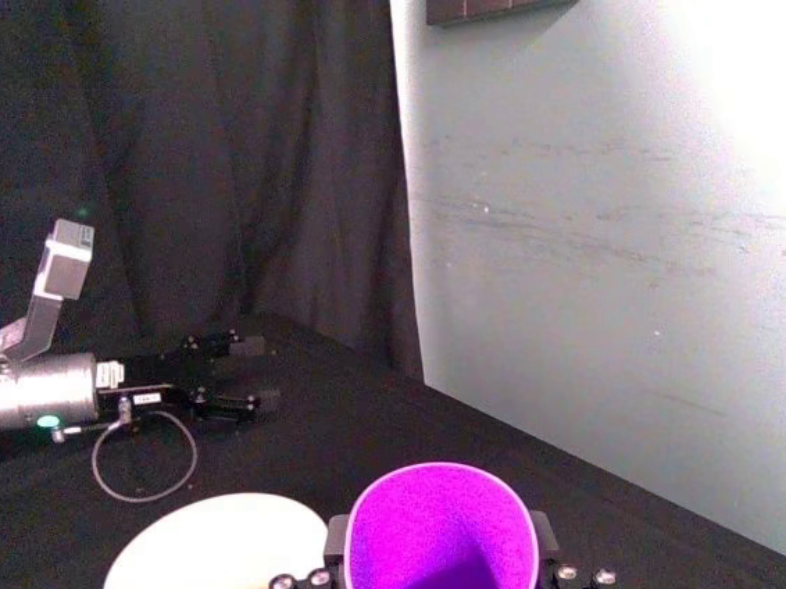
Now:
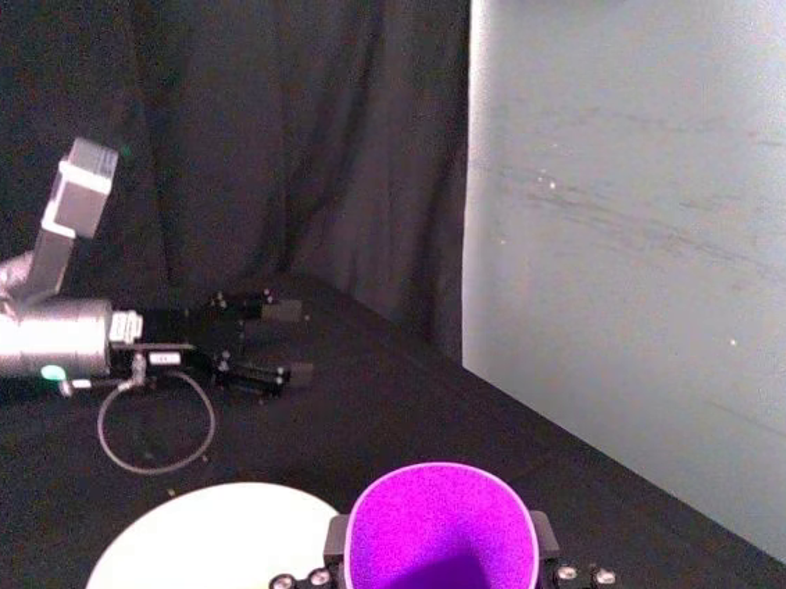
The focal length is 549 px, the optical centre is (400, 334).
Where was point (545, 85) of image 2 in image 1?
[468, 123]
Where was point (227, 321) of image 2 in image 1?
[199, 360]
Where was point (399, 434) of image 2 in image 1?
[366, 444]
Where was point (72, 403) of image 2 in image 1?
[64, 451]
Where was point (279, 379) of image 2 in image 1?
[250, 406]
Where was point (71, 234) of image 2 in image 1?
[59, 298]
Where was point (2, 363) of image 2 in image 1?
[2, 417]
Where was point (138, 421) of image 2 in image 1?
[127, 458]
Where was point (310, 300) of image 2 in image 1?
[273, 335]
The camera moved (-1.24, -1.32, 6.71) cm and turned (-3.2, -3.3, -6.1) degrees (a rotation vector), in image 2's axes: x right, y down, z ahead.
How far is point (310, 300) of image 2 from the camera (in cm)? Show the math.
Match in image 1: (273, 335)
Lens distortion: small
With the camera's turn undone = (273, 335) rotated by (3.2, 3.3, 6.1) degrees = (308, 293)
Disparity in y = 293 − 300 = -7 px, too small to triangulate
Estimated depth ≈ 82.9 cm
